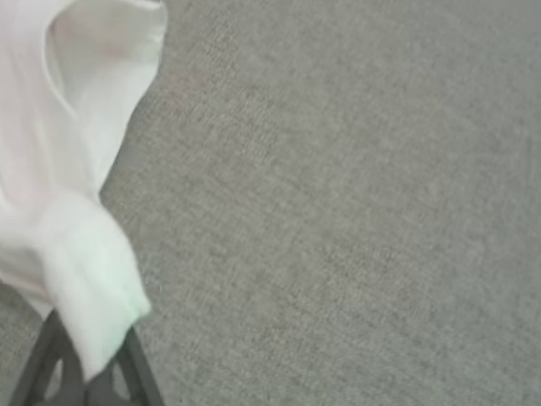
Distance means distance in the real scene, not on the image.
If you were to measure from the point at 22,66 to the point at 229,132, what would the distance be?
3.58 inches

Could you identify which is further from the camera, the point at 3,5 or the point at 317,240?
the point at 317,240

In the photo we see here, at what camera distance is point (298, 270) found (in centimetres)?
17.9

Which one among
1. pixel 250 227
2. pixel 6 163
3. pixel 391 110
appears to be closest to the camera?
pixel 6 163

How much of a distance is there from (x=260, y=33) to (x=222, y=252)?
9.9 centimetres

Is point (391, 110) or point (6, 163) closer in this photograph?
point (6, 163)

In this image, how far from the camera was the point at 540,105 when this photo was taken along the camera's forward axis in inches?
11.42

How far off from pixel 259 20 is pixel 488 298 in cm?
12.1

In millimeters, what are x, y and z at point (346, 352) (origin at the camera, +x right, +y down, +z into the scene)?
(19, 39, 171)

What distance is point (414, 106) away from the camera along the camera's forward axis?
247mm

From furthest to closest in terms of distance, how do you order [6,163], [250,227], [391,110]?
1. [391,110]
2. [250,227]
3. [6,163]

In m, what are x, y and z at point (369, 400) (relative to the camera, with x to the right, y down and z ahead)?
(0.023, 0.049, 0.166)

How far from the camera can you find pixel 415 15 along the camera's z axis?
294mm

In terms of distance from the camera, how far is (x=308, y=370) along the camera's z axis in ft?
0.535

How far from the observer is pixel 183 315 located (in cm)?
15.5

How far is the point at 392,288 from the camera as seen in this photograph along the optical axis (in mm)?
190

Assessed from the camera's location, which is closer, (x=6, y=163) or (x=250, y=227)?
(x=6, y=163)

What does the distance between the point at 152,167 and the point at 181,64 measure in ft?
0.154

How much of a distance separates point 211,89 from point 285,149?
0.031 m

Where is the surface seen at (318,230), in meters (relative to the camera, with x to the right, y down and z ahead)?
(0.013, 0.008, 0.190)

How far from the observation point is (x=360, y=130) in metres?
0.225

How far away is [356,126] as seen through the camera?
0.225 m

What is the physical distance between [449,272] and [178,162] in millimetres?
86
